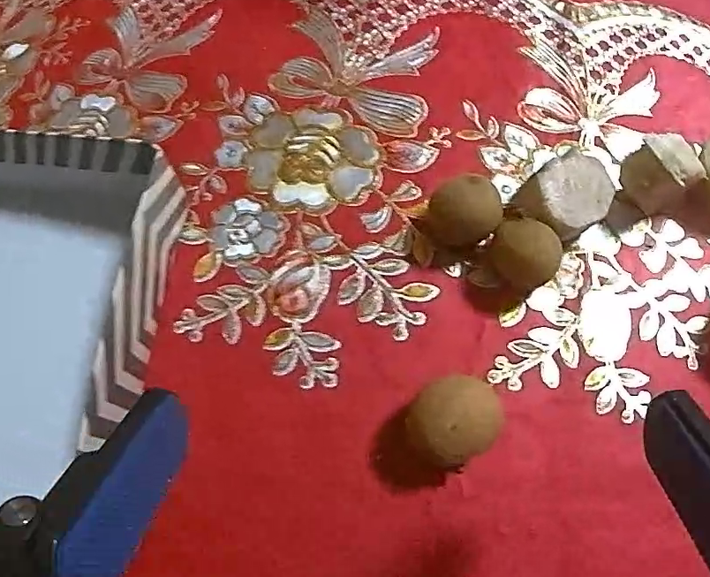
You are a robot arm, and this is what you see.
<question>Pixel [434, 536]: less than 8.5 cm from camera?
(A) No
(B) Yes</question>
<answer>A</answer>
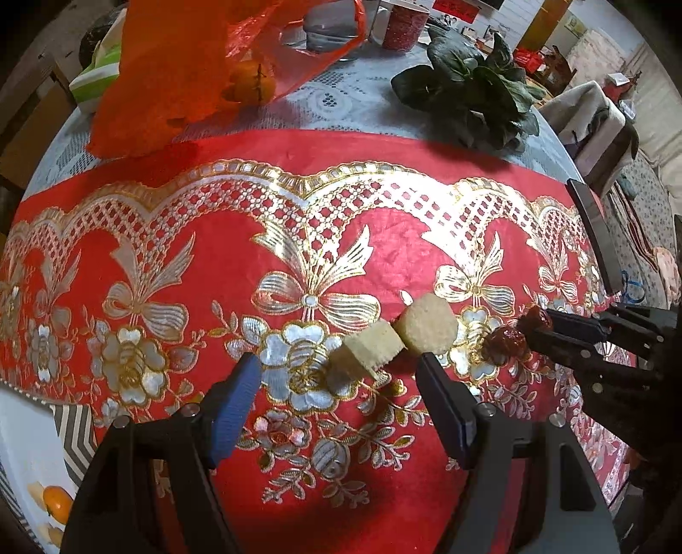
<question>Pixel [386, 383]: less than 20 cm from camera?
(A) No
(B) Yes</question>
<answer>B</answer>
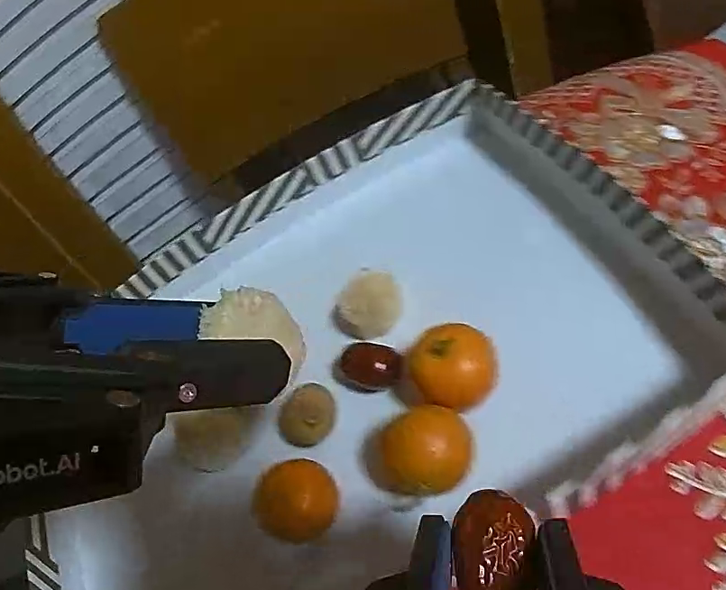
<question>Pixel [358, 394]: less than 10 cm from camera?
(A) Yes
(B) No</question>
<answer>B</answer>
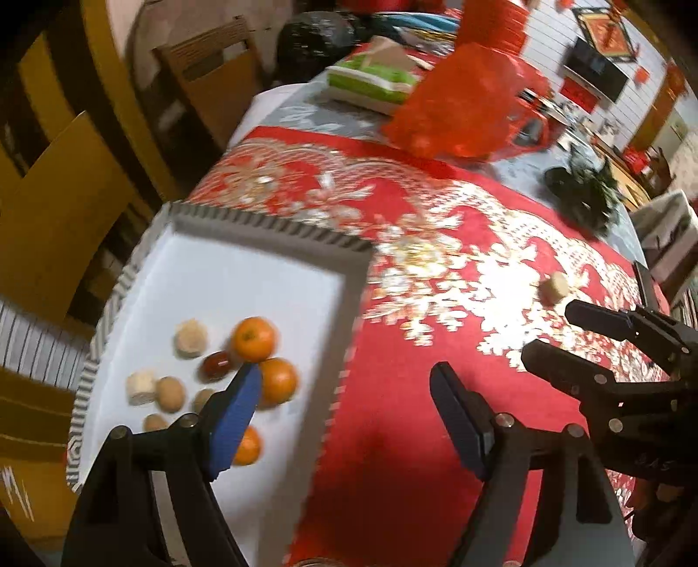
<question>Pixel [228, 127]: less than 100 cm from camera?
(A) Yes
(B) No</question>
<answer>A</answer>
